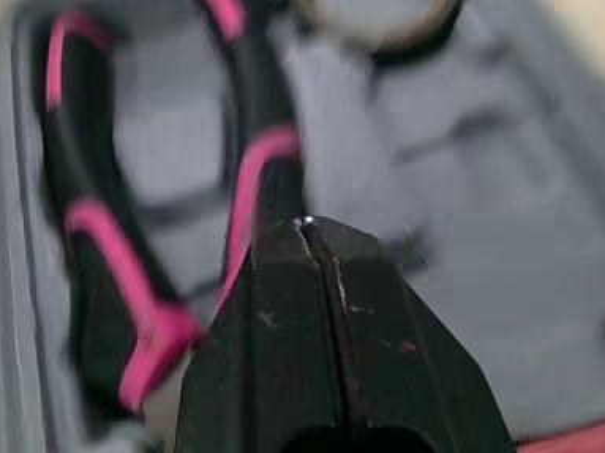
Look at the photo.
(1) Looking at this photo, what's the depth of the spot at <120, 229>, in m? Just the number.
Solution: 0.124
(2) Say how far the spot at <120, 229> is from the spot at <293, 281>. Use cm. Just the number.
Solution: 6.5
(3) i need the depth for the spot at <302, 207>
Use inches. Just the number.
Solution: 4.7
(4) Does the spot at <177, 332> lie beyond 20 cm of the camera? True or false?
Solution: false
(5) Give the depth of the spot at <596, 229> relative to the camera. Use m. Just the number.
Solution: 0.120
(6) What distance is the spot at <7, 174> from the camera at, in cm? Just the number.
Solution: 13.0
